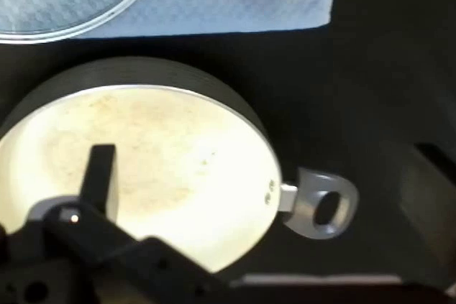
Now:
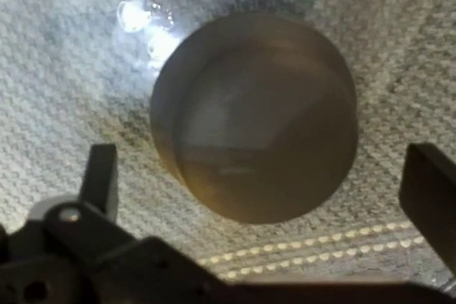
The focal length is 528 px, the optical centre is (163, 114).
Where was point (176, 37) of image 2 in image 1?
out of view
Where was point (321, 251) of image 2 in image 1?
out of view
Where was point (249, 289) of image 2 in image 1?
on the gripper
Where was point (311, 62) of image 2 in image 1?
out of view
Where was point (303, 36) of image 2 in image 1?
out of view
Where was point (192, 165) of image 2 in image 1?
out of view
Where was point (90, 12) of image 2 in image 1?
out of view
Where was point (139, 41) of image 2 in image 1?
out of view
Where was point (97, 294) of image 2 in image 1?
on the gripper
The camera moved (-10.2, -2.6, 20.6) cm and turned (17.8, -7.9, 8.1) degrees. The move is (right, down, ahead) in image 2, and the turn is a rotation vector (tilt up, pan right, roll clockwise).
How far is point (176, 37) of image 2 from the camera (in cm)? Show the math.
In image 1: out of view, so can't triangulate
Depth by eye ≈ 18.7 cm
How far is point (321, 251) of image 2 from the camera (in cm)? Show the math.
In image 1: out of view, so can't triangulate
Depth by eye ≈ 21.9 cm
